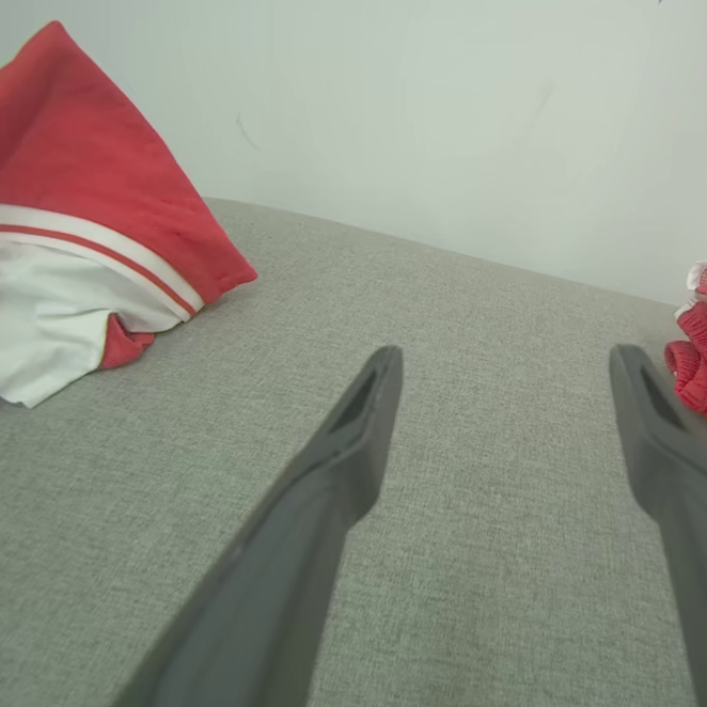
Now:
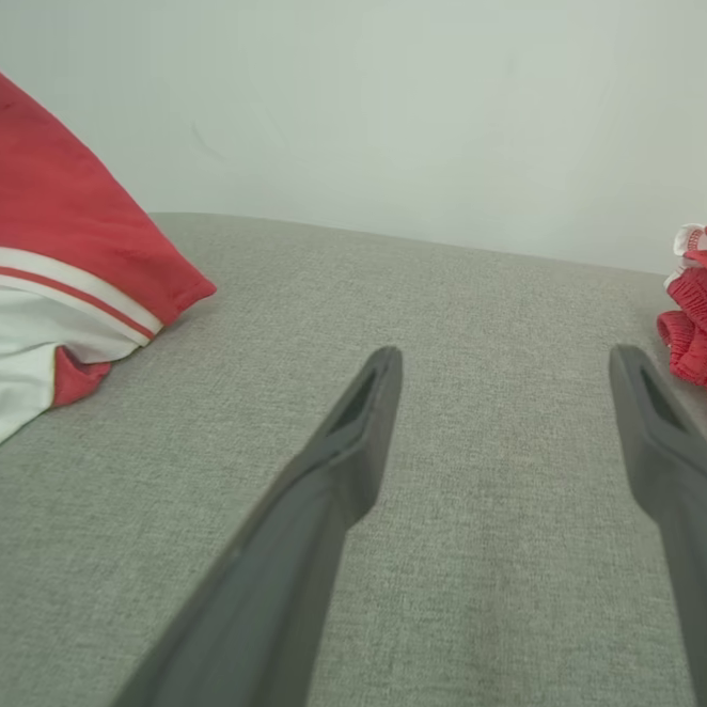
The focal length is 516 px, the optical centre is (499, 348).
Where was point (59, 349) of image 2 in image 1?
[111, 316]
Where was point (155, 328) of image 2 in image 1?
[197, 306]
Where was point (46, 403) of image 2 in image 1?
[94, 364]
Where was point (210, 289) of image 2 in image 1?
[252, 276]
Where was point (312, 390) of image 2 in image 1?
[340, 379]
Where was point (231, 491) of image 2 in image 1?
[261, 464]
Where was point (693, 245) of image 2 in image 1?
[705, 280]
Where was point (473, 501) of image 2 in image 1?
[483, 496]
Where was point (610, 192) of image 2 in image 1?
[630, 222]
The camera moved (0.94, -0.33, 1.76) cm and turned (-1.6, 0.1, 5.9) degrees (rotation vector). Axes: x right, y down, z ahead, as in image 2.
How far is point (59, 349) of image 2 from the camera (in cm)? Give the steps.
In image 1: (111, 316)
Lens distortion: too large to triangulate
Depth ≈ 22.3 cm
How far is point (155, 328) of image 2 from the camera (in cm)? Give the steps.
In image 1: (197, 306)
Lens distortion: small
Without the rotation = (197, 306) rotated by (1.6, -0.1, -5.9) degrees = (192, 323)
Parallax in x = 192 − 155 = 37 px
Pixels from centre = 192 − 499 = -307 px
Depth = (focal length × move right − pixels from centre × move ahead) / parallax = (516 × 0.94 − (-307) × 1.76) / 37 = (485.04 − (-540.32)) / 37 = 1025.36 / 37 = 27.7 cm
